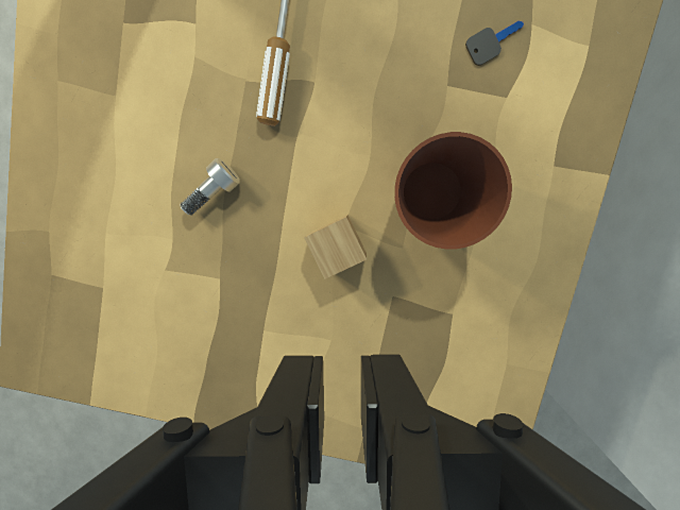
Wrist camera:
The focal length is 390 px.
Operator: What's the camera's distance to the bolt at (210, 186), in meters?
Robot: 0.363 meters
Operator: Find the depth of the cup at (453, 190). Report lengths in meters.
Robot: 0.370 meters
Operator: what depth is point (28, 458) at
Report lengths in meters.
Robot: 1.544 meters
Operator: Along the viewing direction, how far away is the block at (336, 247), in meters?
Robot: 0.347 meters
Operator: Which is the more faraway one, the key at (489, 43) or point (497, 400)?
Robot: point (497, 400)
Operator: Looking at this photo, is point (558, 426) or point (429, 29) farther from where the picture was taken?
Robot: point (558, 426)
Operator: Relative to the camera, is the screwdriver at (274, 73) farther off than point (329, 335)? Write 1 for yes and 0 for no.
Robot: 0
